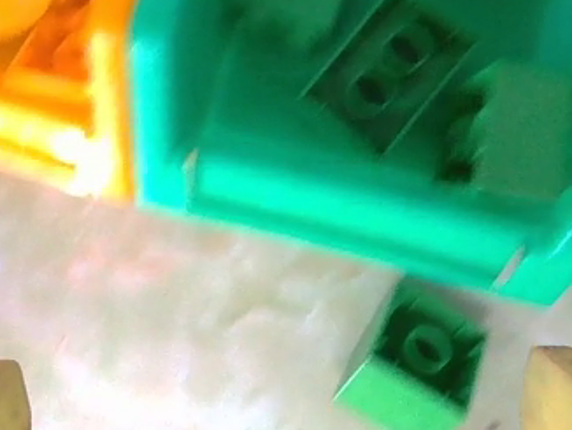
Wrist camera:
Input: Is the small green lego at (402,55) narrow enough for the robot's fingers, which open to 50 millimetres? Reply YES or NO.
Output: YES
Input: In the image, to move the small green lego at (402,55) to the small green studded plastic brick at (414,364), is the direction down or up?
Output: down
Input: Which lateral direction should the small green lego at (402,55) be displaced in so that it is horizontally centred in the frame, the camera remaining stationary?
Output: left
